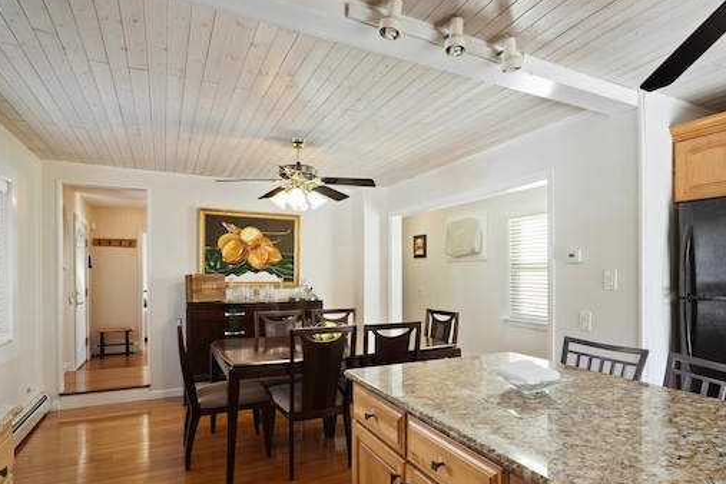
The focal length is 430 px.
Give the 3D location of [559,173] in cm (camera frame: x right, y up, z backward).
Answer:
(143, 49, -311)

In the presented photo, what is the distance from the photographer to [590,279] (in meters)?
2.83

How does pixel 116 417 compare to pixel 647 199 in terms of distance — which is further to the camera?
pixel 116 417

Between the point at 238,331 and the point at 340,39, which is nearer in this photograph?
the point at 340,39

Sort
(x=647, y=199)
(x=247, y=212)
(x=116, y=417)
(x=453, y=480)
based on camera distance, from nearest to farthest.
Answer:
(x=453, y=480), (x=647, y=199), (x=116, y=417), (x=247, y=212)

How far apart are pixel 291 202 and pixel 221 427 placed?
2058 millimetres

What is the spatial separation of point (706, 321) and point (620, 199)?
85cm

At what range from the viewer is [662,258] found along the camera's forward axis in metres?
2.58

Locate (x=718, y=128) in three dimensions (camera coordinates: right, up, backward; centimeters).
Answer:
(204, 65, -242)

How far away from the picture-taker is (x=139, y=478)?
9.13 ft

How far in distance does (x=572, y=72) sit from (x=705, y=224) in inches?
46.0

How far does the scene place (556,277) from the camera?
10.1ft

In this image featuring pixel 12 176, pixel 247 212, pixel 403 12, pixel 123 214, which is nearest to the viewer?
pixel 403 12

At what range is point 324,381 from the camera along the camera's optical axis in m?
2.88

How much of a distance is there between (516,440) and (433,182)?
3.77 metres

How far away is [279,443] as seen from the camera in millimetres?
3358

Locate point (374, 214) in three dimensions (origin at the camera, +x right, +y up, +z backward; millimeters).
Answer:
(157, 344, -5527)

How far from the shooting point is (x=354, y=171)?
4677mm

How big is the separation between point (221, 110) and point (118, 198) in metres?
3.95

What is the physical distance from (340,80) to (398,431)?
1.88m

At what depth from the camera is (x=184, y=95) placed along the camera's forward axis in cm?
272

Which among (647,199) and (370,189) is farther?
(370,189)

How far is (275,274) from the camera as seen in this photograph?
530cm
